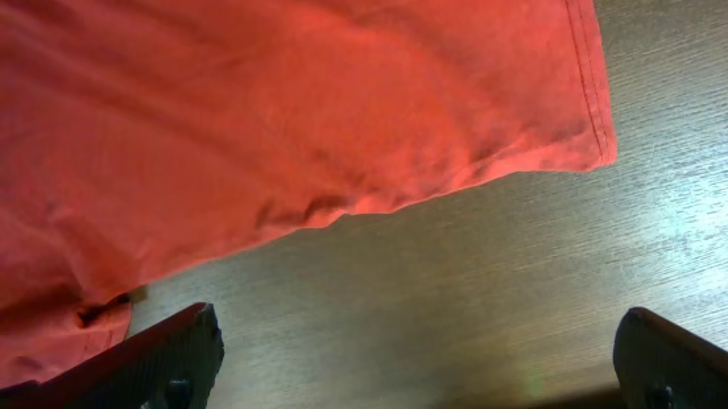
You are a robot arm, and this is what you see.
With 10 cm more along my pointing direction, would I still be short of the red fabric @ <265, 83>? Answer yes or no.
Yes.

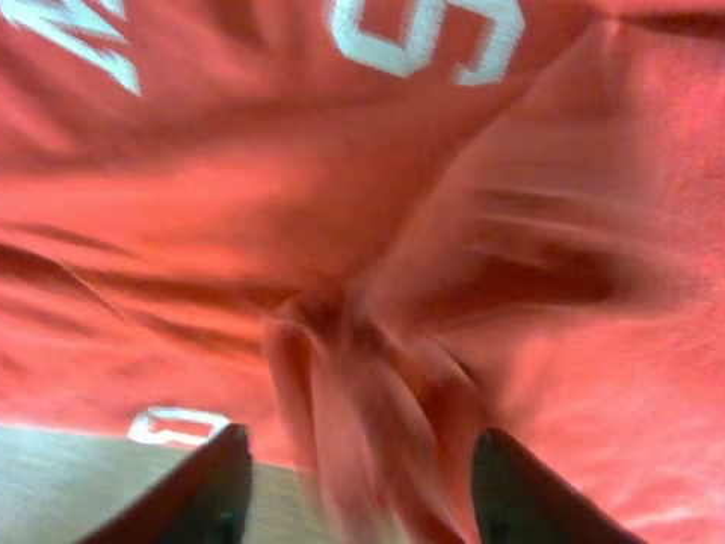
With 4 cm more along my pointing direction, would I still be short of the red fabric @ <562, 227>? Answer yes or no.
Yes.

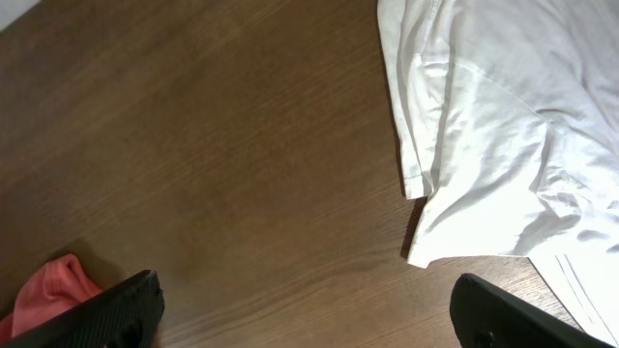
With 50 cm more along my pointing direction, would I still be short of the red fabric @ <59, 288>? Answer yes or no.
No.

